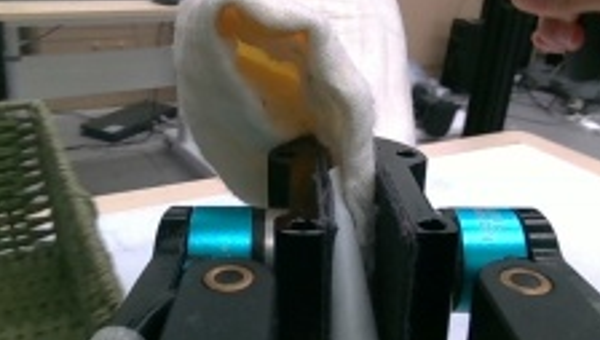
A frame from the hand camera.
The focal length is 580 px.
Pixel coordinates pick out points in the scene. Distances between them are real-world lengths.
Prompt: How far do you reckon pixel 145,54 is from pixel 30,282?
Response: 1.74 m.

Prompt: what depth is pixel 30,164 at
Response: 0.40 m.

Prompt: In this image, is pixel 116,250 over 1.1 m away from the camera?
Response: No.

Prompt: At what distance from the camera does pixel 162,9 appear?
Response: 1.54 m.

